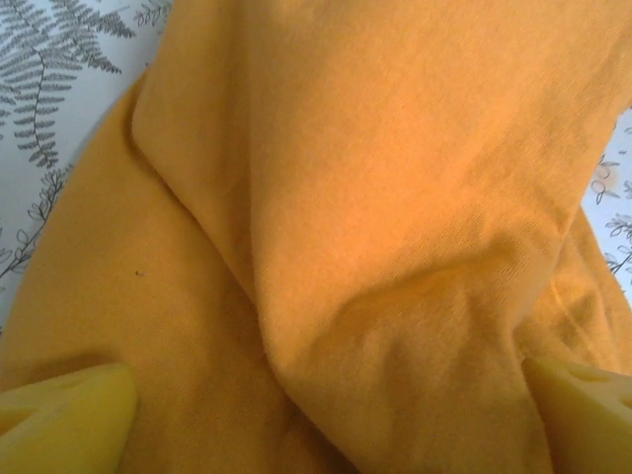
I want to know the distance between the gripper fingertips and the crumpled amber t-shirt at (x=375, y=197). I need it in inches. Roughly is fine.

2 in.

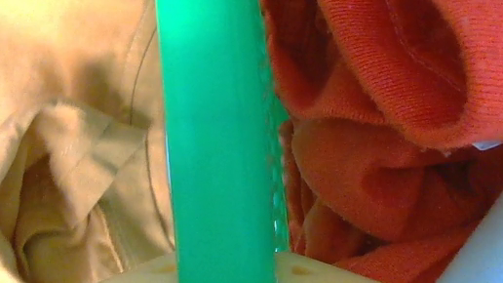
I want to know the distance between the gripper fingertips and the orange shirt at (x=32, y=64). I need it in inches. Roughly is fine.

5 in.

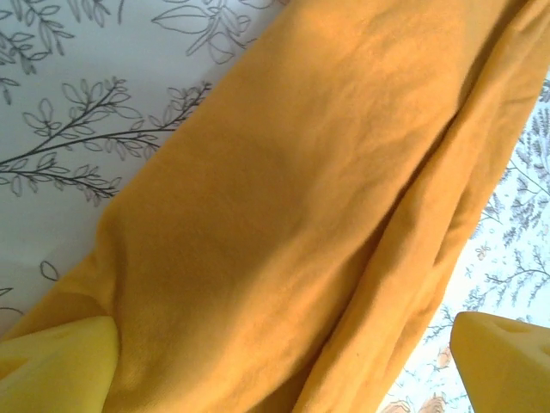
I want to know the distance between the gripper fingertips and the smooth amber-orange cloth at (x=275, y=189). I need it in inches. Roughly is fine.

2 in.

